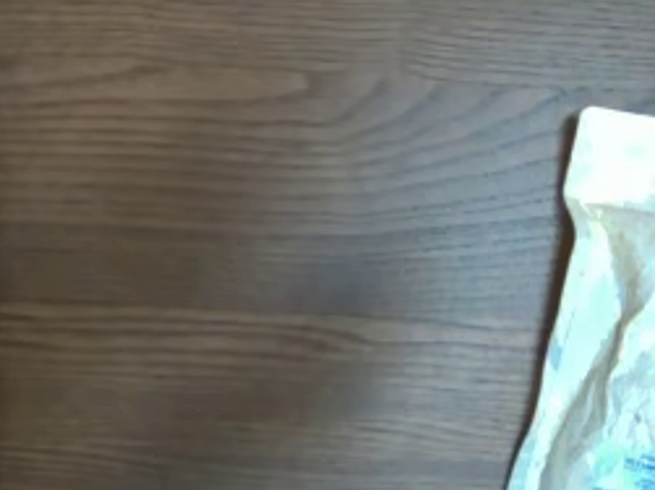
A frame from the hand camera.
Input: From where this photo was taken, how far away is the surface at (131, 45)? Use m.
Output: 0.436 m
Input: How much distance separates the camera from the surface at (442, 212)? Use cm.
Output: 42.9 cm
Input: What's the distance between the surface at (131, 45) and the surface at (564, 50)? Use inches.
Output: 8.7 in
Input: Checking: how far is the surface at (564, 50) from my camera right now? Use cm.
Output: 42.9 cm
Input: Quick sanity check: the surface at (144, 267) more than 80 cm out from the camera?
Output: no
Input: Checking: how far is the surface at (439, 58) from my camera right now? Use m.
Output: 0.431 m
